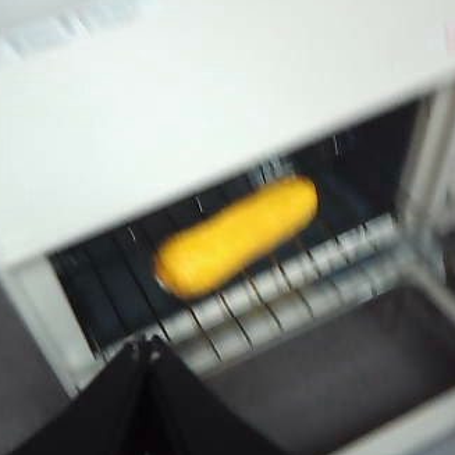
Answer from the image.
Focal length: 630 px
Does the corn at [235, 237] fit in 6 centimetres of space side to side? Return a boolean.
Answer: True
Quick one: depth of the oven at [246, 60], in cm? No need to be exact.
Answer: Close to 39 centimetres.
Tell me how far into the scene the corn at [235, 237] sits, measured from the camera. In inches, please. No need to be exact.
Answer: I'd estimate 16 inches.
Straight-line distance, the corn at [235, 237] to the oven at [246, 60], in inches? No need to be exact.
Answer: 4 inches or so.
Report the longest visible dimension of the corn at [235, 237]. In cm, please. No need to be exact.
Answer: I'd say 13 centimetres.
